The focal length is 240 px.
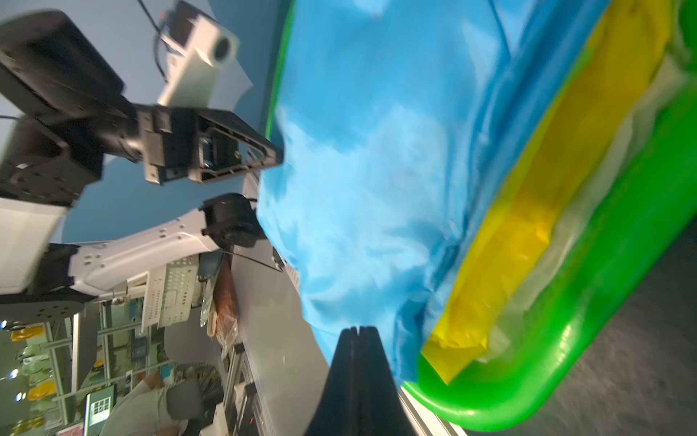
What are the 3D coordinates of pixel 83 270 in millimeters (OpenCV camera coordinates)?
(-371, 78, 343)

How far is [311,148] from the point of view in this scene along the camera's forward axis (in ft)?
0.62

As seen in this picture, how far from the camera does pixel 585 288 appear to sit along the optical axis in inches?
4.20

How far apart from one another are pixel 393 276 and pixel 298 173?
0.12 metres

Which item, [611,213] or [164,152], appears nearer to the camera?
[611,213]

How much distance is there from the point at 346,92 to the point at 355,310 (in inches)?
5.10

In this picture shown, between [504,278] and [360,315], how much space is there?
0.299ft

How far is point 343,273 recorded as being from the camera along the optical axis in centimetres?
15.9

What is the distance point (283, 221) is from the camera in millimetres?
222

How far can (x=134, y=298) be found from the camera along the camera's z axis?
29.80 inches

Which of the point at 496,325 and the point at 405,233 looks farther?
the point at 496,325

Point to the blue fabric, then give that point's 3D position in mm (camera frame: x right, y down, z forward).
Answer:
(376, 150), at (17, -32, 138)

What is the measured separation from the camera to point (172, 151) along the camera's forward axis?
21.0cm

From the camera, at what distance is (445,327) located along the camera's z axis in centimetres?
15.7

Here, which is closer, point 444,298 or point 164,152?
point 444,298

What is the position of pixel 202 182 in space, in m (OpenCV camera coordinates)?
(-0.135, -0.026, 0.228)

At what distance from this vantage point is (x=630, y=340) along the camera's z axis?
155mm

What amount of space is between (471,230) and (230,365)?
0.94 m
